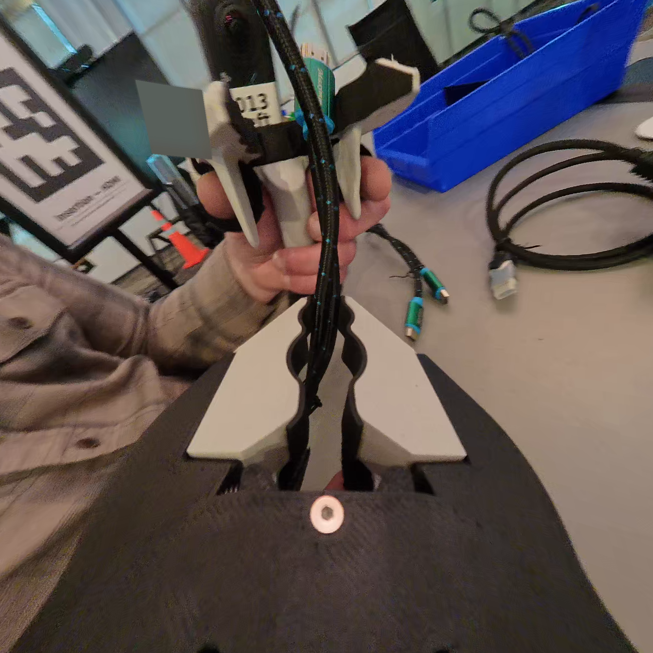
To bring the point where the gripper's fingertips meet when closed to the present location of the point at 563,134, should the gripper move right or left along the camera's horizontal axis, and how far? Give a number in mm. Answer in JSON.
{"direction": "right", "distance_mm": 316}

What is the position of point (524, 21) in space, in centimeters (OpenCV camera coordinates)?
(32.2, -49.5, 44.5)

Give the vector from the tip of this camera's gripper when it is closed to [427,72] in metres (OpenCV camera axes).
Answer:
(0.366, -0.908, 0.843)

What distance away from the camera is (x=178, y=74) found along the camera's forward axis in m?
3.753

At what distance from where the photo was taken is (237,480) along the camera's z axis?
0.201 feet

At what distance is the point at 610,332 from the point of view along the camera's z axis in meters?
0.187

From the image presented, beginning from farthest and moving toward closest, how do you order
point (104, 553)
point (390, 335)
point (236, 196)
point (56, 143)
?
point (56, 143) → point (236, 196) → point (390, 335) → point (104, 553)

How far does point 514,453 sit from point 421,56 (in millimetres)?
1352

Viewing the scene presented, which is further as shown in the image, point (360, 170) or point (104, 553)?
point (360, 170)

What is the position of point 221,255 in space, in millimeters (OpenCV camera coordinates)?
(-110, -74, 286)

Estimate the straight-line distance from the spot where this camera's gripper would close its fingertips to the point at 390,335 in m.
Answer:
0.057

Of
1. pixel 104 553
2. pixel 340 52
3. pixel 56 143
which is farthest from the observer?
pixel 340 52

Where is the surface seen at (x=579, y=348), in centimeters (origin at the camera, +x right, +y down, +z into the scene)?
(17.4, 1.5, 18.9)

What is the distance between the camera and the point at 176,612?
0.128ft

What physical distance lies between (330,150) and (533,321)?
20.7 cm

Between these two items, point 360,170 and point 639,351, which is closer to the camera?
point 360,170

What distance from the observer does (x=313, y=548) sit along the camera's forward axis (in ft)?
0.149

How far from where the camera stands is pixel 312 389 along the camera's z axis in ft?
0.450

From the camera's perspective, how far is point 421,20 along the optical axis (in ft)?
12.220

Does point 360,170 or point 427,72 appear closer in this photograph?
point 360,170

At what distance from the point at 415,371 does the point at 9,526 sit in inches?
9.29

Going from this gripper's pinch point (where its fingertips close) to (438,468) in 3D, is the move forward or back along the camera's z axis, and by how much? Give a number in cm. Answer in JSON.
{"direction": "back", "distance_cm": 9.1}

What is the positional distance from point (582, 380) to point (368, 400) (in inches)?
7.18

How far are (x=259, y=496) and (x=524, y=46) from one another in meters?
0.731

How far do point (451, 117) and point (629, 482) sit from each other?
15.45 inches

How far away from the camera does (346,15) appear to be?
3847mm

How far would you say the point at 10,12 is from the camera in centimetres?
298.4
